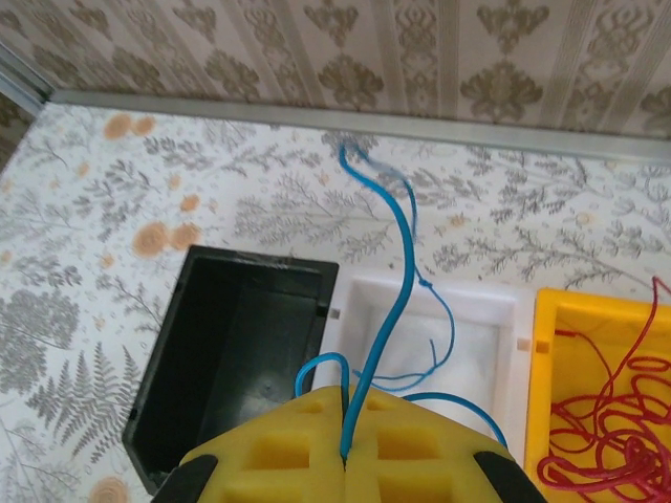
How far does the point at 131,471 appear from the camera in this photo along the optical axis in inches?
13.28

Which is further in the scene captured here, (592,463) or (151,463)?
(151,463)

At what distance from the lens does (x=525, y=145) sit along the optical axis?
364 millimetres

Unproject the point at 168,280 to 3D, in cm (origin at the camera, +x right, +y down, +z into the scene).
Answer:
(-16.7, 2.9, 39.9)

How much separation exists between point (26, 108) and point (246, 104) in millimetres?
373

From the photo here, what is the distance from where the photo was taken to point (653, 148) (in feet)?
1.112

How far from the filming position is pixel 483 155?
36.5 centimetres

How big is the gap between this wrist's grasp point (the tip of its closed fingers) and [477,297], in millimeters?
173

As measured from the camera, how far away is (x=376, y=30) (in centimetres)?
34.0

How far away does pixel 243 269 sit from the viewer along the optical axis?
1.020 ft

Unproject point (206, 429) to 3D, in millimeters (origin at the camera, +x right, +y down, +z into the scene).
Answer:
(-108, 145, 332)

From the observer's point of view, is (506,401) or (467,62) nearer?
(506,401)

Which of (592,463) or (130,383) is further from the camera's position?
(130,383)

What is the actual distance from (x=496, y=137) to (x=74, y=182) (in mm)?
474

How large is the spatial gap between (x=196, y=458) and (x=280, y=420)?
0.052 feet

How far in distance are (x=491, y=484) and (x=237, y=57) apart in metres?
0.455

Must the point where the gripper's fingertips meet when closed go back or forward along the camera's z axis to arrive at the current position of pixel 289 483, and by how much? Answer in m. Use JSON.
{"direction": "back", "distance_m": 0.035}

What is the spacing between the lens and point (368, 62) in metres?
0.374

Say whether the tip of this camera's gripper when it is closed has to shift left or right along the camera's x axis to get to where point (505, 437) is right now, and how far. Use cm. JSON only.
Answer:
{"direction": "right", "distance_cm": 8.8}

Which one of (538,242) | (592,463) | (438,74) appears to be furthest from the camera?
(438,74)

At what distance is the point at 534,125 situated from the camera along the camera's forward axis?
380 mm

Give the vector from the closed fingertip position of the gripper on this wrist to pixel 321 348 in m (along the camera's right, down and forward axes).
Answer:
(-0.012, 0.025, 0.163)

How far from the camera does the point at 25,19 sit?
474 mm

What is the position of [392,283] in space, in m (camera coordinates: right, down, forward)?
(0.034, 0.021, 0.261)

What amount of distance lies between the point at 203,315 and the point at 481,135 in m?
0.291

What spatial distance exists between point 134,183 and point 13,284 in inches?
6.82

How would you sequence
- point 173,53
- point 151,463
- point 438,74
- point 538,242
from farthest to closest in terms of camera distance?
point 173,53
point 438,74
point 538,242
point 151,463
